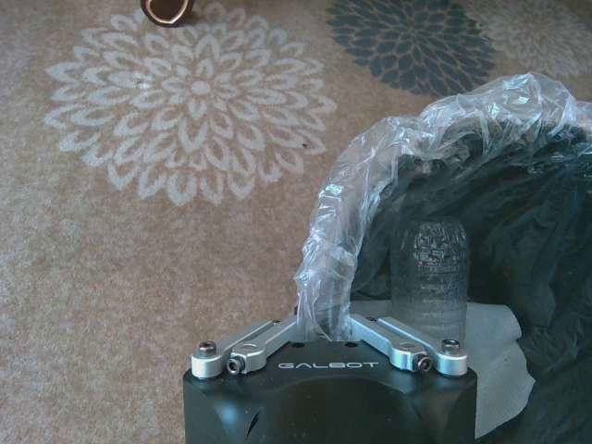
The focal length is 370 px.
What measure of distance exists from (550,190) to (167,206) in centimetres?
43.8

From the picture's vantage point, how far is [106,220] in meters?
0.479

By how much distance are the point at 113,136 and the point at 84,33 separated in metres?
0.227

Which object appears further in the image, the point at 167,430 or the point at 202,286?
the point at 202,286

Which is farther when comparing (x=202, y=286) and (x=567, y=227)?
(x=202, y=286)

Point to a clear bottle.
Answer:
(428, 278)

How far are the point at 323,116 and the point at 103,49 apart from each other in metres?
0.386

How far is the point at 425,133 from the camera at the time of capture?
0.577 feet

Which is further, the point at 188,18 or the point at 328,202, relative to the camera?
the point at 188,18

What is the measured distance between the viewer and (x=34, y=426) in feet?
1.216

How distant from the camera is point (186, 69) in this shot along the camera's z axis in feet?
2.030

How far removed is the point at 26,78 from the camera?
1.815ft

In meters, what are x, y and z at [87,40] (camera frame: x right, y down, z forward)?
(-0.354, -0.315, 0.608)

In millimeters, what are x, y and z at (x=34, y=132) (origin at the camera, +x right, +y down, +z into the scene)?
(-376, -135, 516)

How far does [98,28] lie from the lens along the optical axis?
2.049 feet

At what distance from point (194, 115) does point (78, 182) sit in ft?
0.653

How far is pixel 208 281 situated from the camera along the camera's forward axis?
1.538 feet

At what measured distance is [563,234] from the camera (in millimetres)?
229
